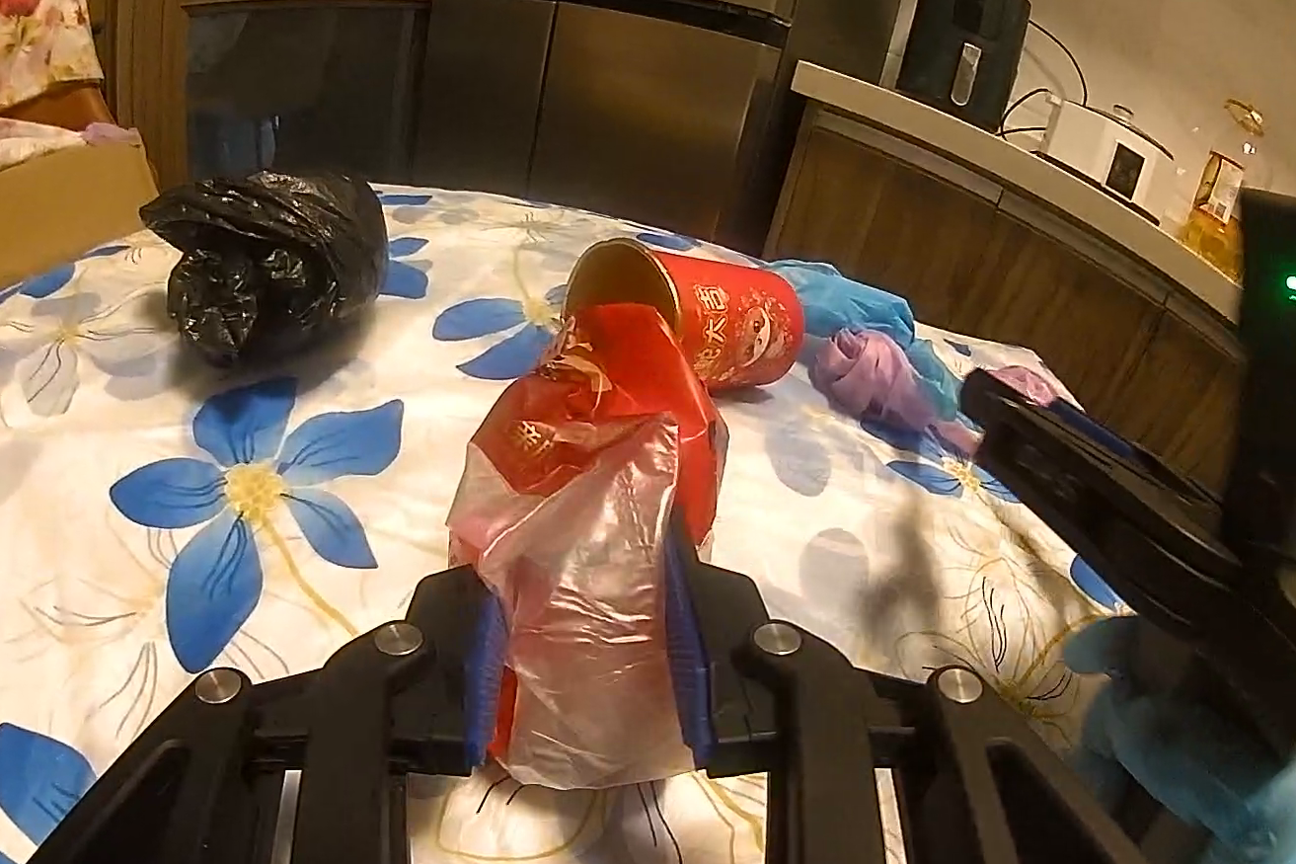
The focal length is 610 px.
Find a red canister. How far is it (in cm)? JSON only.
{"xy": [735, 322], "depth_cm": 22.1}
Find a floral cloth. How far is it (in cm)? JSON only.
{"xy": [214, 544], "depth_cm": 14.2}
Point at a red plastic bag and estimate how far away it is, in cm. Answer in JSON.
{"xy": [581, 460], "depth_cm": 11.7}
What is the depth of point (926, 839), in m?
0.05
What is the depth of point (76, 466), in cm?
14.4
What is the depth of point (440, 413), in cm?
21.8
